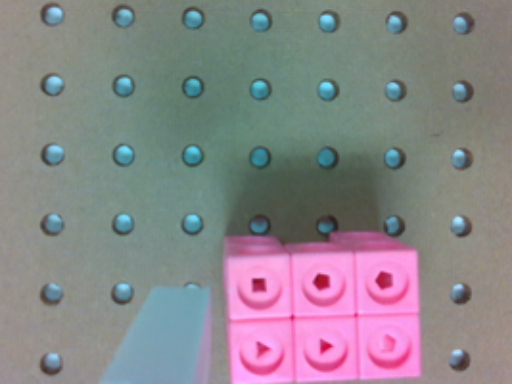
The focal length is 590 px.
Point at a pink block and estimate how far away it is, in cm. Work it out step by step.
Location: (326, 340)
Edge pixels: (297, 350), (356, 348)
Apparent size = √((356 - 297)² + (350 - 348)²) = 59 px
Physical size ≈ 1.8 cm
Depth = focal length · physical size / apparent size = 590 · 1.8 / 59 = 18.0 cm
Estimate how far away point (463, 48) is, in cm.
22.3
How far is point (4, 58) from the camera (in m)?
0.214
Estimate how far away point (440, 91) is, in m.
0.223
